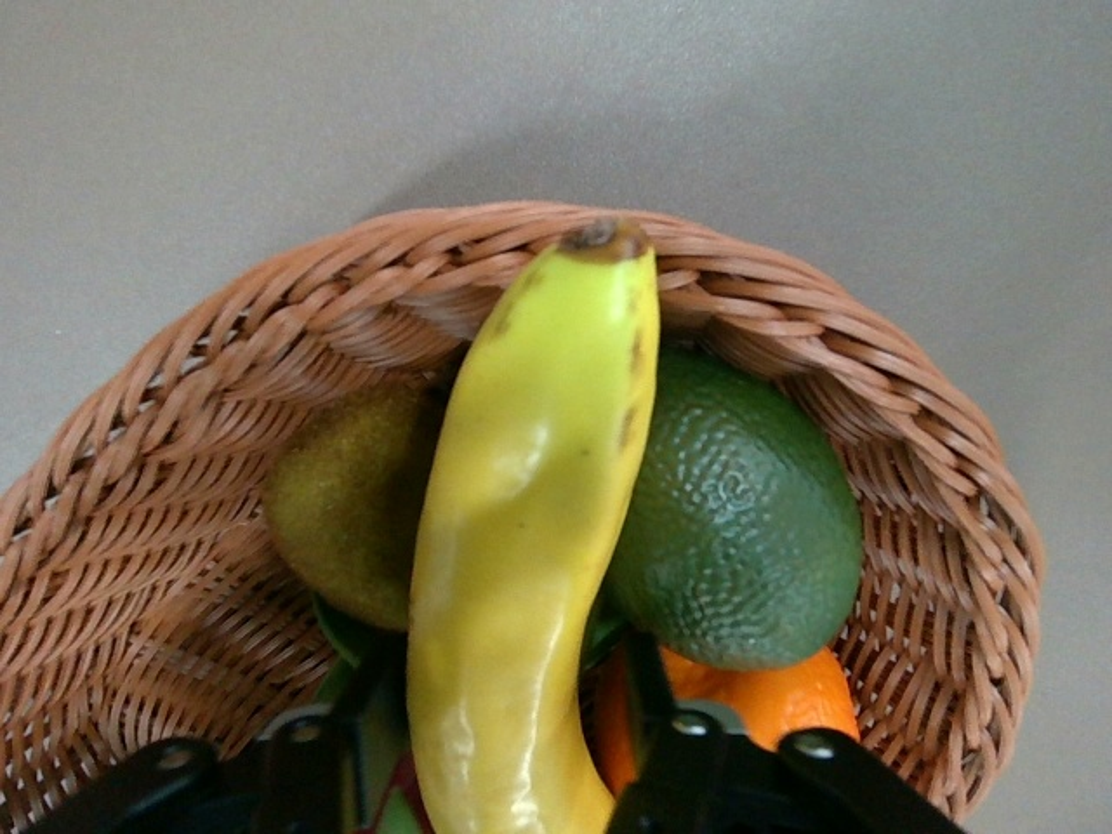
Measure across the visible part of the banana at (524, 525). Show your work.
True size ~ 3.4 cm
Opposite edges: (423, 515), (616, 535)
Size in the image = sqrt((616 - 423)**2 + (535 - 515)**2) = 194 px
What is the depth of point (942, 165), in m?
0.183
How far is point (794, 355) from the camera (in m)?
0.131
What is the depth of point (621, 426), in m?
0.106
